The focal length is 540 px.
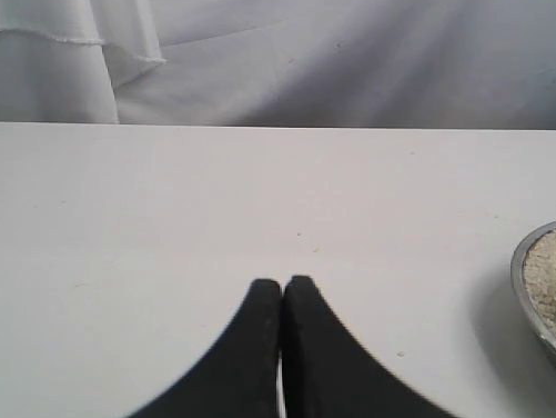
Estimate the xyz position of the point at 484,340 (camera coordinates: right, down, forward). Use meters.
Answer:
(0.139, 0.089, 0.374)

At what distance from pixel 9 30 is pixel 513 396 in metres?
0.66

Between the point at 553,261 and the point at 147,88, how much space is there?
0.57 meters

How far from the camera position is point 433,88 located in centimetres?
85.8

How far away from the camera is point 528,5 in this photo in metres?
0.78

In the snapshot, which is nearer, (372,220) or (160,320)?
(160,320)

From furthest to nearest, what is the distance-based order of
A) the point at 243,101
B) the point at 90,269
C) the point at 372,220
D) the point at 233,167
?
1. the point at 243,101
2. the point at 233,167
3. the point at 372,220
4. the point at 90,269

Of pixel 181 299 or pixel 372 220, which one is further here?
pixel 372 220

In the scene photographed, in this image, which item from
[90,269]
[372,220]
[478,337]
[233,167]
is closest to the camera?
[478,337]

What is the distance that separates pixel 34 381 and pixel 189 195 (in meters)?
0.23

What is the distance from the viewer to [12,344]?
370 mm

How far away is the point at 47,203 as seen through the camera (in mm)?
510

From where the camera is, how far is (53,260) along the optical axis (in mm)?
442

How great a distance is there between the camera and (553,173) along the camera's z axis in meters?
0.57

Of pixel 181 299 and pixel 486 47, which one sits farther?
pixel 486 47

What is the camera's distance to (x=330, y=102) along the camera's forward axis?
0.85 m

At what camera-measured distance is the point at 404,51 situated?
815 mm

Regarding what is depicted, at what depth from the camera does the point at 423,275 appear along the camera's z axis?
429 mm

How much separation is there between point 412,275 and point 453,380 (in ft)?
0.32

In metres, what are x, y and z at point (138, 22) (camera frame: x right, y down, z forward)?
(-0.175, -0.232, 0.678)

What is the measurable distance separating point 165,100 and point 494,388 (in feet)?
1.95

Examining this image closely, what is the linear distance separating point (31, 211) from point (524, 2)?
0.71m

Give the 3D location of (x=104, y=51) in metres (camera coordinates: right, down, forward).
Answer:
(-0.224, -0.203, 0.704)
